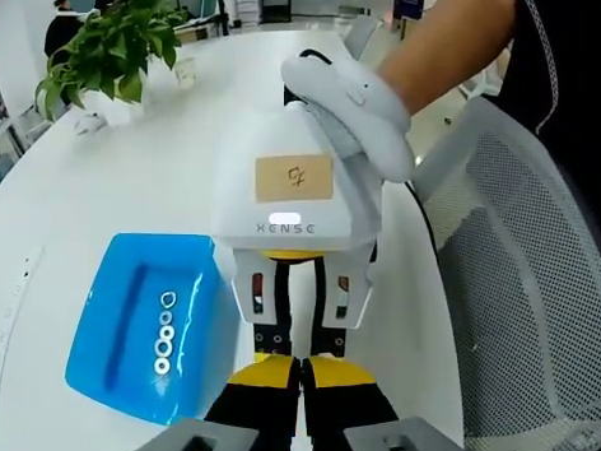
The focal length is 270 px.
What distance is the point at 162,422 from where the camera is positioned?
0.13 metres

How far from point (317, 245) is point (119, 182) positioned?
43.6 cm

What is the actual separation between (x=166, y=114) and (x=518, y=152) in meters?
0.68

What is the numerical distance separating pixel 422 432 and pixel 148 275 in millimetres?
295

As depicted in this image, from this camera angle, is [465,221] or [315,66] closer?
[315,66]

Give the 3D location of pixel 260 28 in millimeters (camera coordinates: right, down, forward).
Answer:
(-831, -4141, 4507)

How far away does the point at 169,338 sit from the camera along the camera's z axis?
0.708 ft

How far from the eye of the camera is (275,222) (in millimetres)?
85

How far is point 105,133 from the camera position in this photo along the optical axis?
522mm

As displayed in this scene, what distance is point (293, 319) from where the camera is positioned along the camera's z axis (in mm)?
238

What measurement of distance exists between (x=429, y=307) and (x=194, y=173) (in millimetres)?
361

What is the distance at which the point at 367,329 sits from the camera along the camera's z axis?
229 mm

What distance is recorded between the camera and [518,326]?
0.596 ft

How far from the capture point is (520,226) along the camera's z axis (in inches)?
8.60

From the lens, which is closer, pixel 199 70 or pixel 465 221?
pixel 465 221

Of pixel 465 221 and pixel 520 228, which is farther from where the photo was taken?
pixel 465 221

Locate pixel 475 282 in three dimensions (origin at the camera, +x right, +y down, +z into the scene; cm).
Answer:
(20.9, 6.5, 26.6)

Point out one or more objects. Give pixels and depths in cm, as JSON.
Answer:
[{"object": "blue container", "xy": [116, 349], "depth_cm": 20.3}]
